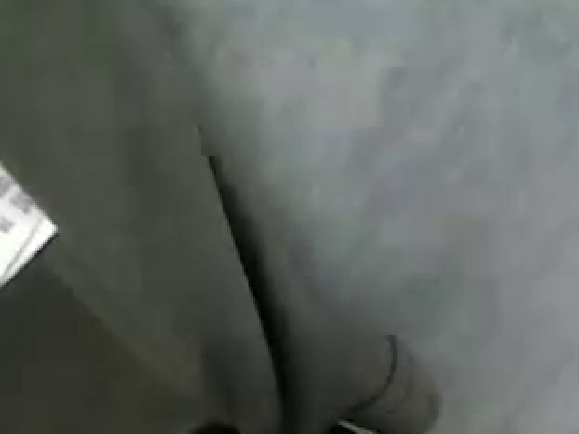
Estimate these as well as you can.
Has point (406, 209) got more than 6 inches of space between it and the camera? Yes
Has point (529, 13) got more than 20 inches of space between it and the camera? No
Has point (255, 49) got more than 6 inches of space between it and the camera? Yes
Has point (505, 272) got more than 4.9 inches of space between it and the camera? Yes
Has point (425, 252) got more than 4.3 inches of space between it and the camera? Yes
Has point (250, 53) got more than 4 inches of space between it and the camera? Yes
